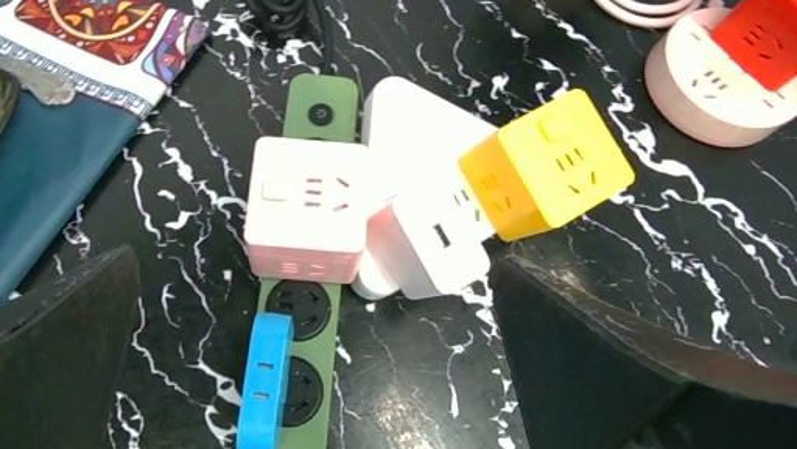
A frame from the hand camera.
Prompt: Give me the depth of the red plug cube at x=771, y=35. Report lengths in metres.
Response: 0.392 m

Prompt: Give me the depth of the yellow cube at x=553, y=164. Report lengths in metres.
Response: 0.315 m

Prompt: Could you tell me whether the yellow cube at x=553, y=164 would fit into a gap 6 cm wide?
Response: no

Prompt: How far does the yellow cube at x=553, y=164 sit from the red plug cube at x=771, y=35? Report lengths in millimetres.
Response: 208 mm

